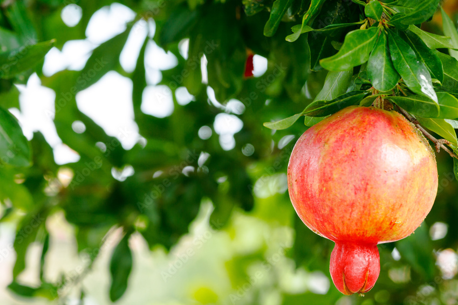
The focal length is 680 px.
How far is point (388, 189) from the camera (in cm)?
33.2
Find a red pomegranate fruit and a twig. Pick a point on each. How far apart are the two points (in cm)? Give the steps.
Red pomegranate fruit: pixel (362, 187), depth ≈ 33.1 cm
Twig: pixel (427, 134), depth ≈ 35.8 cm
Offset in the image plane ≈ 4.8 cm
Depth offset = 35.8 - 33.1 = 2.7 cm
Straight-line distance = √(offset in the image plane² + depth offset²) = √(4.8² + 2.7²) = 5.5 cm
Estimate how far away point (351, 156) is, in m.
0.334
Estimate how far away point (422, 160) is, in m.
0.342
